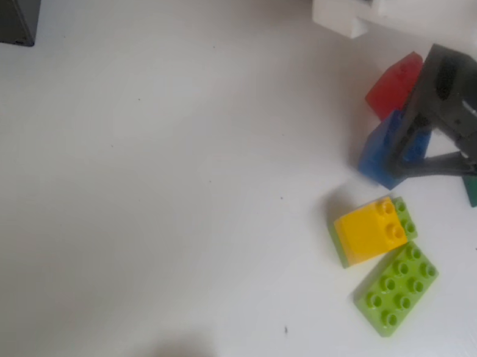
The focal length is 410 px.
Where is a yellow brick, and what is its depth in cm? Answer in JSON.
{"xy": [369, 232], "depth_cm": 26.8}
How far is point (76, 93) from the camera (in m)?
0.264
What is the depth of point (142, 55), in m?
0.284
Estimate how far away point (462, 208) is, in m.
0.332
